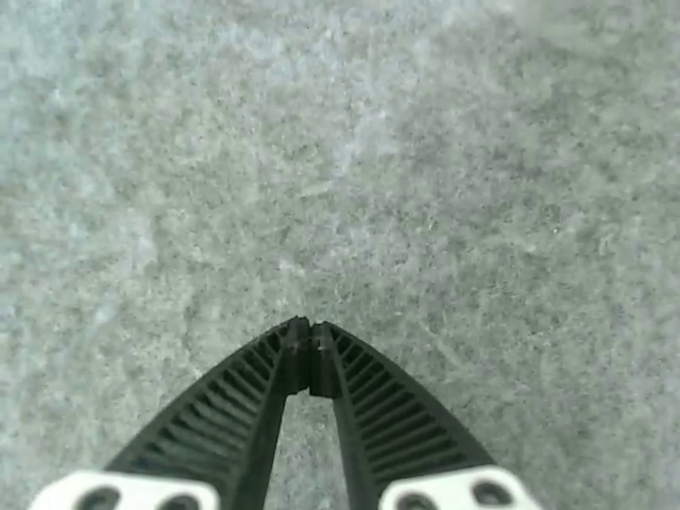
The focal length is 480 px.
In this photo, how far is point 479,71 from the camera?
0.476 feet

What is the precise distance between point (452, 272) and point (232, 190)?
68 millimetres

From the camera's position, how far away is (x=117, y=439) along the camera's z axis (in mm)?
133

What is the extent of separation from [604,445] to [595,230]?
2.39 inches

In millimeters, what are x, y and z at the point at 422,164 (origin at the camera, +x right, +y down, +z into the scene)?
(21, -27, 142)

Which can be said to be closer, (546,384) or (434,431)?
(434,431)

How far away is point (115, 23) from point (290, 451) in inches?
5.33

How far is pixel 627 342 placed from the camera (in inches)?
5.40

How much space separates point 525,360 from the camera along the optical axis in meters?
0.136

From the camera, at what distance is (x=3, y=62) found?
0.142 m

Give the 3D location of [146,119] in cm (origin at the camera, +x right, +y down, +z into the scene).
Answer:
(-6.0, -4.0, 14.2)

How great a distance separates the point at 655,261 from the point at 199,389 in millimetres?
129

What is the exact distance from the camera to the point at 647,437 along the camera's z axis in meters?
0.134

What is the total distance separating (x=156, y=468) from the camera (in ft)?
0.260

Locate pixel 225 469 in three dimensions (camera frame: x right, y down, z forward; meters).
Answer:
(-0.021, 0.035, 0.080)

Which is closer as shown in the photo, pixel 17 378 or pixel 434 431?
pixel 434 431

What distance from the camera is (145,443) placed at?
0.084m

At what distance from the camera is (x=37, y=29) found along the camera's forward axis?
0.144 metres

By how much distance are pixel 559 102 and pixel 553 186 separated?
26 millimetres

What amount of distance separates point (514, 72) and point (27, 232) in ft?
0.493
